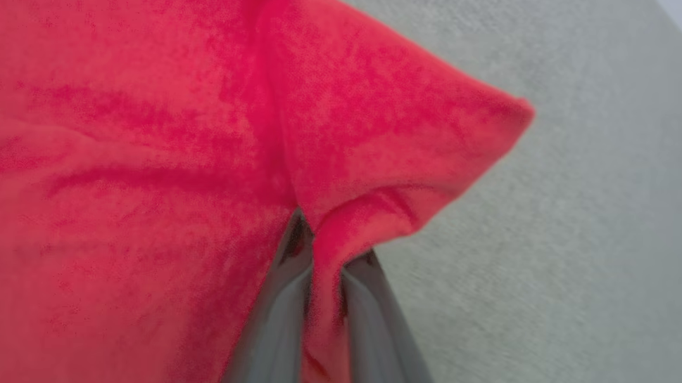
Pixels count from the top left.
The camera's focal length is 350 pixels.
The spot at pixel (x=197, y=237) sits 109 millimeters from the camera.
Measured from the camera, the spot at pixel (x=42, y=132) is 94 millimeters away.
In this image, the depth of the spot at pixel (x=589, y=43) is roughly 226 millimeters.
The range from the camera to the spot at pixel (x=32, y=240) is 91 millimeters.
From where the picture was taken, the spot at pixel (x=466, y=313) is about 165 millimeters away.
Of the spot at pixel (x=412, y=16) and the spot at pixel (x=645, y=81), the camera is closer to the spot at pixel (x=412, y=16).
